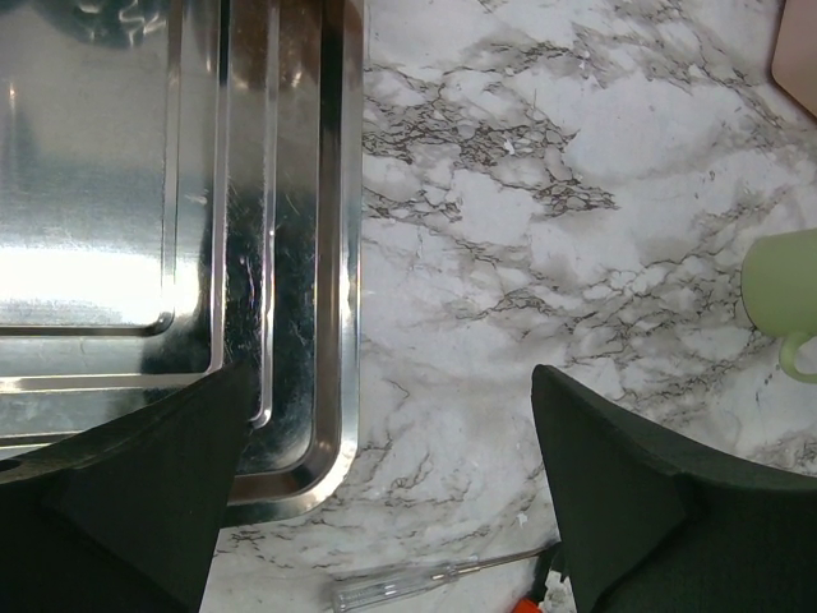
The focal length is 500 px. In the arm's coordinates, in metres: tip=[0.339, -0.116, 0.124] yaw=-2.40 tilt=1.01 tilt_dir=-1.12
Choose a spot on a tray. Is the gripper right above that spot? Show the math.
Tray: at (193, 190)
Where the gripper would land: (307, 366)
Gap right in the image ≈ -0.055 m
Gap up in the image ≈ 0.081 m
Image right, in the arm's axes = (cos(yaw), sin(yaw)) = (cos(-2.40), sin(-2.40)) = (-0.737, -0.675)
Image up, in the arm's axes = (-sin(yaw), cos(yaw)) = (0.675, -0.737)
Move = gap right · image right + gap up · image up = -0.055 · (-0.737, -0.675) + 0.081 · (0.675, -0.737) = (0.095, -0.023) m
New position = tip + move = (0.339, -0.116) + (0.095, -0.023) = (0.434, -0.139) m
Length of the move = √(0.095² + (-0.023)²) = 0.098 m
Lined up (within 0.02 m)? 0.098 ≥ 0.02, so no
